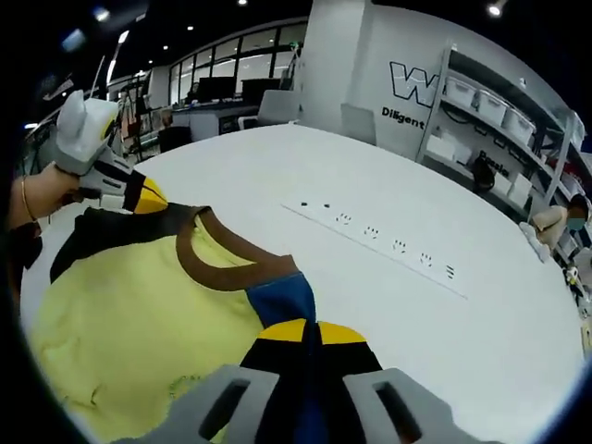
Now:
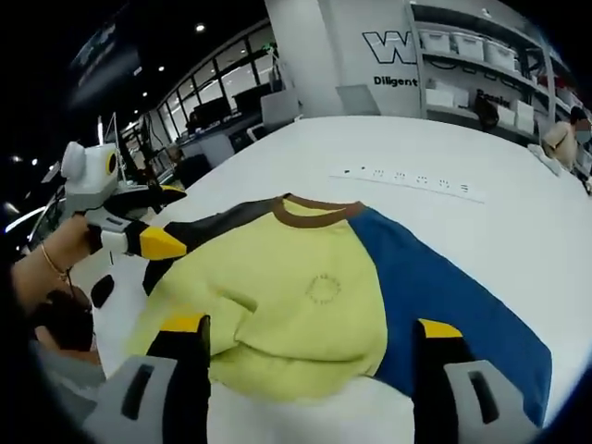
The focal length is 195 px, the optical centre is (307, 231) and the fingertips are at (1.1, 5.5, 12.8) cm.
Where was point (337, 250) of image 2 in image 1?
[222, 339]
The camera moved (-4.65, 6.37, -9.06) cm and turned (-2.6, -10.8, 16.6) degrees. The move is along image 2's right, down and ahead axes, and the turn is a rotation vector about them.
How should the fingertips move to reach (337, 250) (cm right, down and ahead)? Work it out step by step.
In image 1: (222, 339)
Lens distortion: too large to triangulate
Depth ≈ 21.9 cm
Right of the camera = (x - centre x) * depth / focal length = (337 - 307) * 21.9 / 195 = 3.4 cm
Down from the camera = (y - centre y) * depth / focal length = (250 - 231) * 21.9 / 195 = 2.1 cm
Offset = (right, down, depth) - fingertips = (3.4, 2.1, 21.9) - (1.1, 5.5, 12.8) = (2.3, -3.4, 9.1) cm
Is that point where the fingertips would close? no
